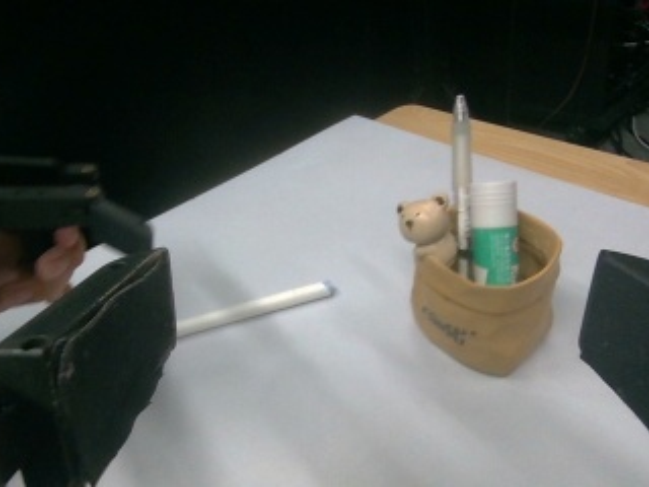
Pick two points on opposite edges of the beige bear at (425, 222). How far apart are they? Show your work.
Physical size ≈ 3.1 cm
Endpoints: (421, 199), (431, 255)
Size in pixels = √((431 - 421)² + (255 - 199)²) = 57 px
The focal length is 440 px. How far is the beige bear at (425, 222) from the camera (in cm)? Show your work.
Distance = focal length · physical size / size in pixels = 440 · 3.1 / 57 = 23.9 cm
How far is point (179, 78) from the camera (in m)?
0.859
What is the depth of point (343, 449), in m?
0.247
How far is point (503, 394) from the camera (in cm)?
25.3
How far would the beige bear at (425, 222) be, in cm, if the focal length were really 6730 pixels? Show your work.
Distance = focal length · physical size / size in pixels = 6730 · 3.1 / 57 = 366.0 cm
